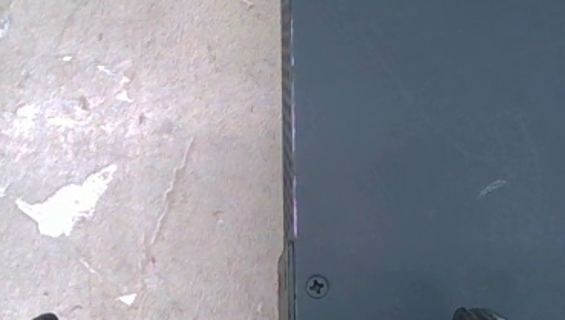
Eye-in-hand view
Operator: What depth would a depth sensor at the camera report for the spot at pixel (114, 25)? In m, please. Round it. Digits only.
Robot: 0.22
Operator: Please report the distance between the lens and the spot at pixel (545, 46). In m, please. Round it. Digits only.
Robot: 0.18
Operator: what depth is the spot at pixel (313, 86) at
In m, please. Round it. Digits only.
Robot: 0.17
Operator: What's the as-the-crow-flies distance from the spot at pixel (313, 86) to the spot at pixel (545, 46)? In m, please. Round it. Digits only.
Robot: 0.06
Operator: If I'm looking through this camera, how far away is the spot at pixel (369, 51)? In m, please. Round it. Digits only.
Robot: 0.17
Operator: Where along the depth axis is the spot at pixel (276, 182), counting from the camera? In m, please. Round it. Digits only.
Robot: 0.21
